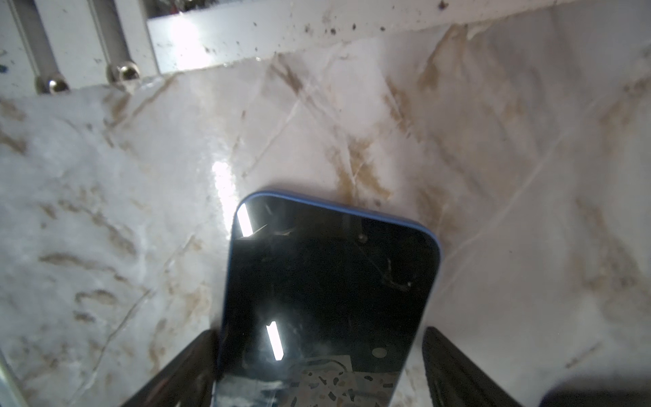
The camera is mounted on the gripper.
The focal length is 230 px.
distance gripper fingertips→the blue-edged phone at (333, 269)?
3.6 centimetres
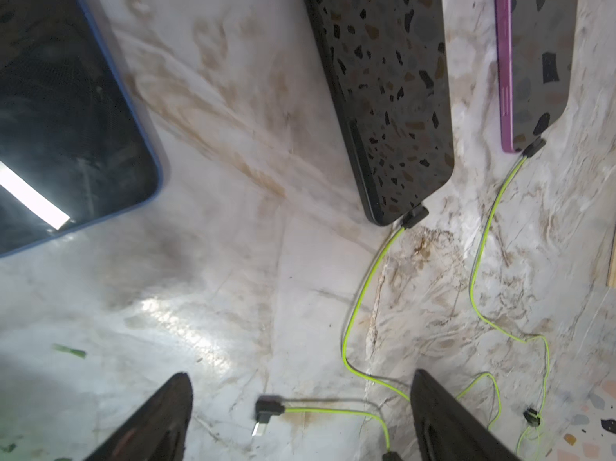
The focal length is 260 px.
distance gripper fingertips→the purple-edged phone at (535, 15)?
24.4 centimetres
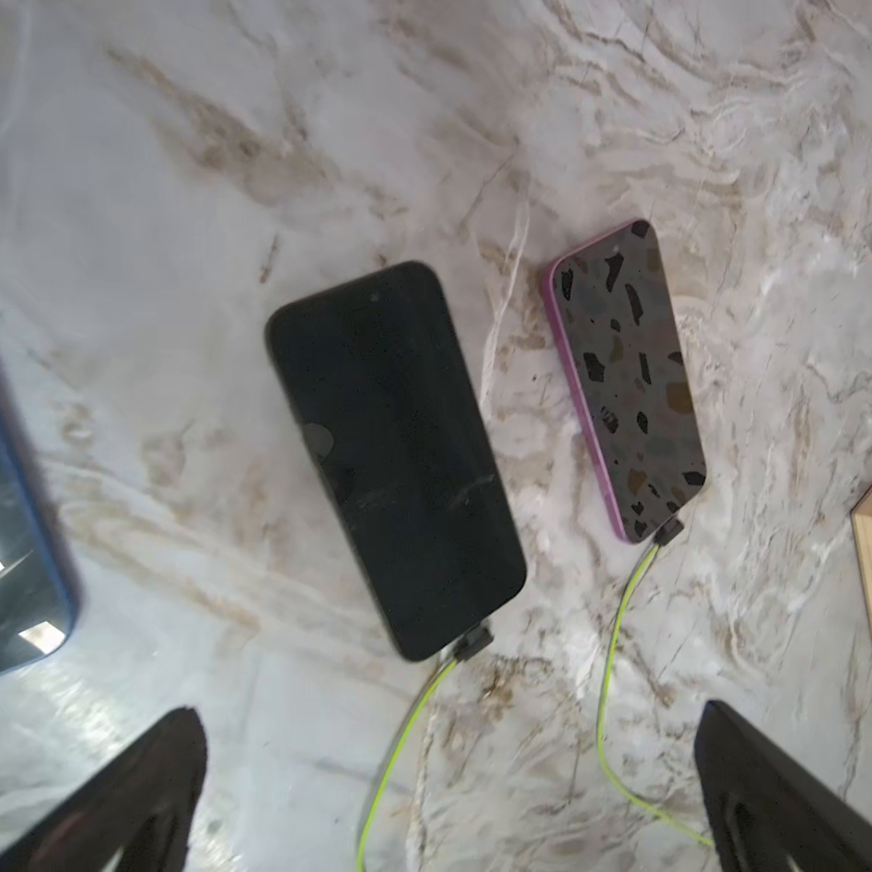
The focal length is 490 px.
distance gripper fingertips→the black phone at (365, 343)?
13.0 centimetres
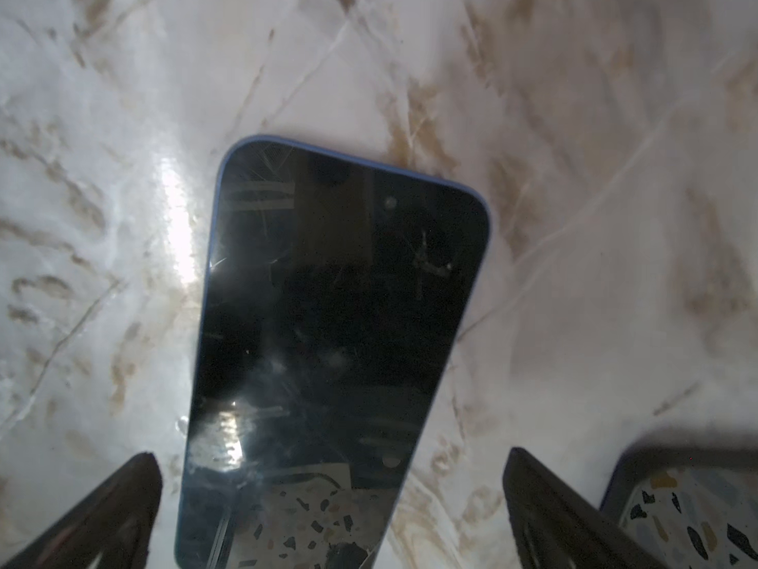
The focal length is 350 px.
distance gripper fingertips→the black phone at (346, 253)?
5.6 centimetres
